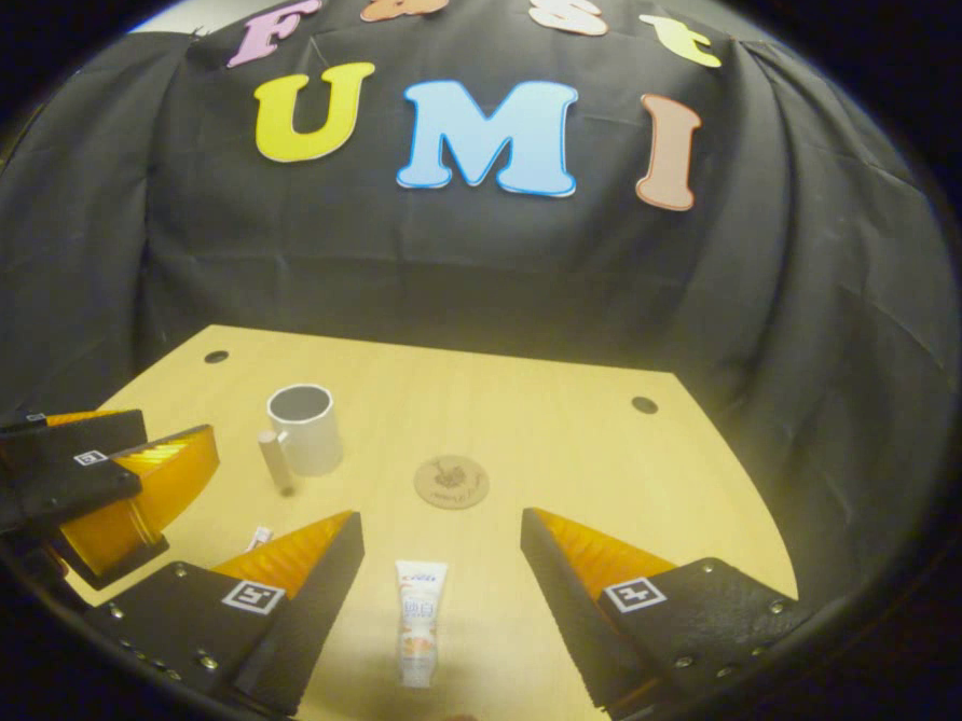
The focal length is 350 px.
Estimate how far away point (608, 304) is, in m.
0.684
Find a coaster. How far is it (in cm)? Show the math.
Location: (452, 481)
Edge pixels: (413, 482), (489, 482)
Size in the image = 489 - 413 = 76 px
Real size ≈ 9.2 cm
Depth = focal length · real size / size in the image = 350 · 9.2 / 76 = 42.4 cm
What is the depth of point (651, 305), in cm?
66.1
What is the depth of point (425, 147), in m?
0.601
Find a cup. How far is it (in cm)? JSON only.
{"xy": [306, 428], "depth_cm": 34.5}
